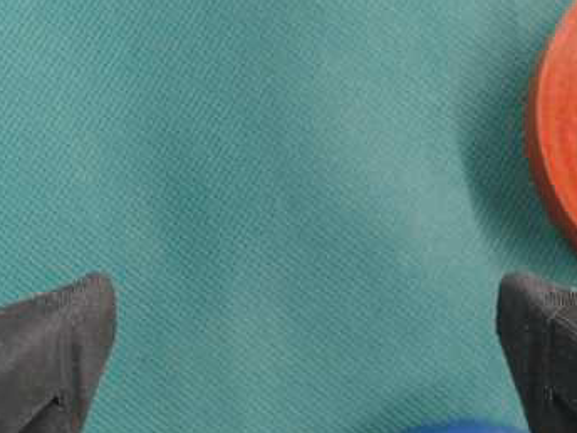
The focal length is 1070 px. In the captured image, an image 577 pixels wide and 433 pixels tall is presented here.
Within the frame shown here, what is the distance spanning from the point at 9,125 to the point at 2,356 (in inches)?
4.93

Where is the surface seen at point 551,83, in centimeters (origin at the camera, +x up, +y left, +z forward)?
(2.7, -5.3, 21.9)

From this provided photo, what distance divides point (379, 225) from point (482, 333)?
0.106 ft

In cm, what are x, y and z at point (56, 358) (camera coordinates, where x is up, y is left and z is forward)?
(-1.9, 3.1, 14.0)

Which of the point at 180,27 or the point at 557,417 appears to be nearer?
the point at 557,417

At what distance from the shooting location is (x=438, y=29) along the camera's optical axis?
0.239 metres

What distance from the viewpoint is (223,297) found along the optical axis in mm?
234

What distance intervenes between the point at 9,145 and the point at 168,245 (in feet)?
0.139

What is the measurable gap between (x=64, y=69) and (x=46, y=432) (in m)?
0.117

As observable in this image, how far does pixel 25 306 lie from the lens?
0.475ft

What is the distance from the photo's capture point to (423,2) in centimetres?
23.9

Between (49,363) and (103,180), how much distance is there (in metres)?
0.104

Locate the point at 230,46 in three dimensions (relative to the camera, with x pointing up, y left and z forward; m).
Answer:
(0.038, 0.013, 0.239)

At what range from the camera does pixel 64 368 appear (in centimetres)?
14.3

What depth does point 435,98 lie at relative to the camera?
237mm

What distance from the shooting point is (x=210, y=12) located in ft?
0.788

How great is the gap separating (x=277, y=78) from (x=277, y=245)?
37 mm

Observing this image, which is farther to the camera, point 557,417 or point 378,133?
point 378,133

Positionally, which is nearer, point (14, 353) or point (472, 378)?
point (14, 353)

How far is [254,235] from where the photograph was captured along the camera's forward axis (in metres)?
0.235

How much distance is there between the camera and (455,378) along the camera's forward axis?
23.1 cm
